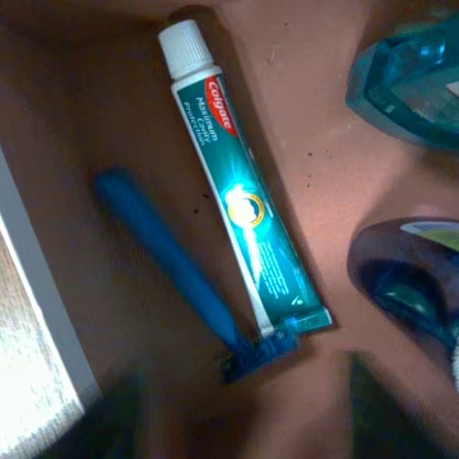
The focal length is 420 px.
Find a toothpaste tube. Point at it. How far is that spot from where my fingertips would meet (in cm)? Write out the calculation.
Where the fingertips would meet: pixel (226, 380), depth ~ 9.5 cm
Toothpaste tube: pixel (288, 306), depth ~ 19.1 cm
Forward = object depth - fingertip depth = 19.1 - 9.5 = 9.6 cm
Right of the fingertips ~ 2.9 cm
Down from the fingertips ~ 0.1 cm
Distance = sqrt(forward**2 + right**2 + down**2) = sqrt(9.6**2 + 2.9**2 + 0.1**2) = 10.0 cm
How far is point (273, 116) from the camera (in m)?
0.19
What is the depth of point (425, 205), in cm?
19.8
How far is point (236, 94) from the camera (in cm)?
18.4
